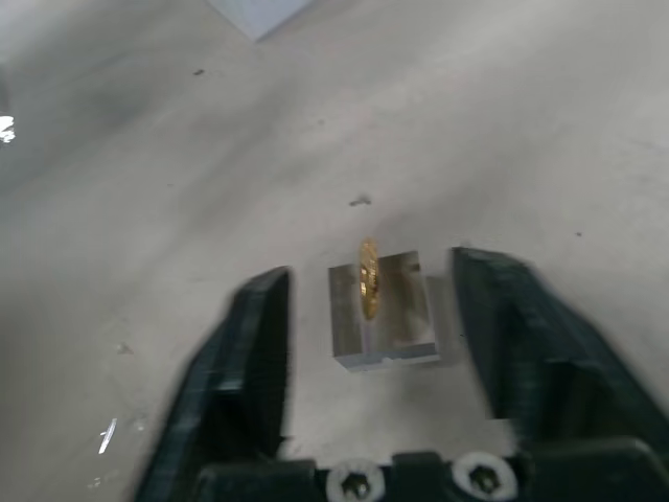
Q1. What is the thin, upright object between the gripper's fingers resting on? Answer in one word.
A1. Block

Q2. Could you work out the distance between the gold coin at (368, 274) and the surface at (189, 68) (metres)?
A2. 0.199 m

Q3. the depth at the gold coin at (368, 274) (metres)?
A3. 0.123 m

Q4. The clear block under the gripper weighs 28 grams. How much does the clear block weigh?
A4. 28 grams

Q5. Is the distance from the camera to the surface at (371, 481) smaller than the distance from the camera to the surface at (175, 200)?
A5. Yep

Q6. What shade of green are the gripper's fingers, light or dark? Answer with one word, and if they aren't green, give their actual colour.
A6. Black

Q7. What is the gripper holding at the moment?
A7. Nothing, its fingers are open

